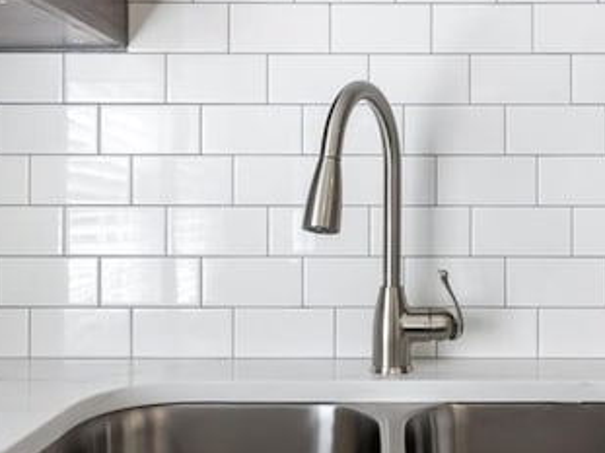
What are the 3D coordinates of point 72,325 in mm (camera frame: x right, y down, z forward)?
(-347, 150, 1453)

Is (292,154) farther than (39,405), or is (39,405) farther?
(292,154)

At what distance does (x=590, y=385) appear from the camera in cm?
122

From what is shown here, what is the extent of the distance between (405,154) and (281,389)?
40cm

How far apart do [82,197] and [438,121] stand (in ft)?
1.82

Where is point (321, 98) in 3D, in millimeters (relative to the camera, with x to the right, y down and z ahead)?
(30, -195, 1398)

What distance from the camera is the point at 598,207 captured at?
1366 millimetres

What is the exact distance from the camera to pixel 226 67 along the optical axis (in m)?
1.41

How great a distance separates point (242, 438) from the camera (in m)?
1.26

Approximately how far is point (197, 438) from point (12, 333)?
15.1 inches

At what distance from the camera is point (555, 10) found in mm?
1361

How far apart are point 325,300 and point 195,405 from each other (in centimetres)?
26

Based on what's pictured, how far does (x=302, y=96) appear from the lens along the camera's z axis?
140 cm

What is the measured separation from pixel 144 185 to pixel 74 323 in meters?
0.24

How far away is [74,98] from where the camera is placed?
143cm

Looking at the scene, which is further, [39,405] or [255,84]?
[255,84]

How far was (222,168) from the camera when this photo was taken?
55.9 inches

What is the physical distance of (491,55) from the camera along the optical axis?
54.0 inches

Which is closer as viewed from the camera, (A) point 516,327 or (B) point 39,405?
(B) point 39,405

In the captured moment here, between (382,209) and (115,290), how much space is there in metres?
0.43

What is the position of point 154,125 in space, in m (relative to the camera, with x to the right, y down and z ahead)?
(-0.22, -0.15, 1.42)
